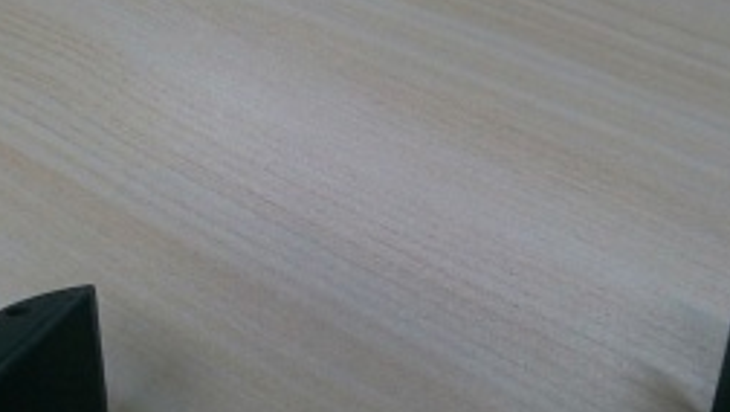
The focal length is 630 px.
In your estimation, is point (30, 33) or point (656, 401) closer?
point (656, 401)

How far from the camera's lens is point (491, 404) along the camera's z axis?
0.317 feet

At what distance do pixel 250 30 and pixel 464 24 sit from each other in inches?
1.81

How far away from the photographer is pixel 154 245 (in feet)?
0.358

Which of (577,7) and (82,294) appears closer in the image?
(82,294)

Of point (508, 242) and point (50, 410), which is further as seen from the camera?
point (508, 242)

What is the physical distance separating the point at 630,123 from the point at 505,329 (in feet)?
0.171

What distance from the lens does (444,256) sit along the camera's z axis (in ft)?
0.361

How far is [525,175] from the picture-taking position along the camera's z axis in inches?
4.71

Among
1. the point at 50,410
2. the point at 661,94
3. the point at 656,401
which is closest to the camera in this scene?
the point at 50,410

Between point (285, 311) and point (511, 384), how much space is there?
3.8 centimetres

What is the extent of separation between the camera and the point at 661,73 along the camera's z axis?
0.135m

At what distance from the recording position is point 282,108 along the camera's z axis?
0.414 feet

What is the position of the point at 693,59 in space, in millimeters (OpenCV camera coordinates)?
(69, -30, 137)

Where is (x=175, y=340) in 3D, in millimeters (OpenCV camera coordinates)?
(-31, 22, 100)

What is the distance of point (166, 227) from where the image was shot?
0.111 metres

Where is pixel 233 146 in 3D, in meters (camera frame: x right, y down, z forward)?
(-0.025, -0.011, 0.121)

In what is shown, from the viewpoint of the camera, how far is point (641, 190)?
11.9 centimetres

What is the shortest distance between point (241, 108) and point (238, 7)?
2.9 cm

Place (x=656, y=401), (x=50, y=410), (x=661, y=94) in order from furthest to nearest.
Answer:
(x=661, y=94) → (x=656, y=401) → (x=50, y=410)

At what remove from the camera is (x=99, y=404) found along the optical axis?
90mm
